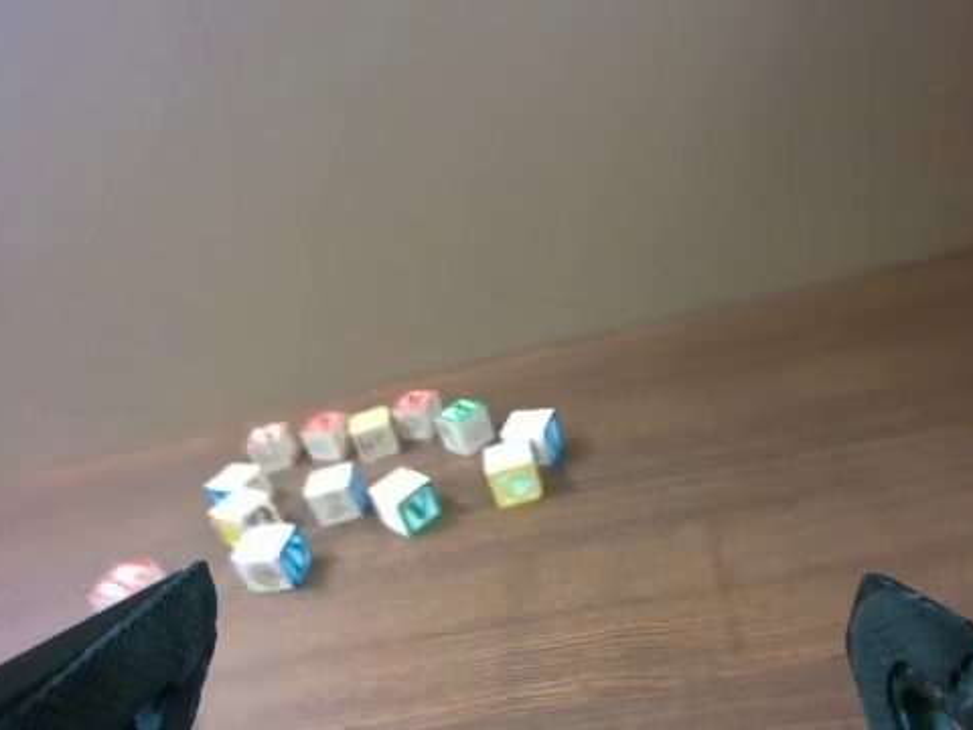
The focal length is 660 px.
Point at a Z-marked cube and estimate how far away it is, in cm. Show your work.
Pixel: (270, 556)
Edges: (232, 557), (313, 557)
Span in the image = 313 − 232 = 81 px
Actual span ≈ 4.8 cm
Depth = focal length × actual span / span in the image = 660 × 4.8 / 81 = 39.1 cm
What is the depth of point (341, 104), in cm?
53.8
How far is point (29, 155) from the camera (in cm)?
55.4
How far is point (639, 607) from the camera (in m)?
0.325
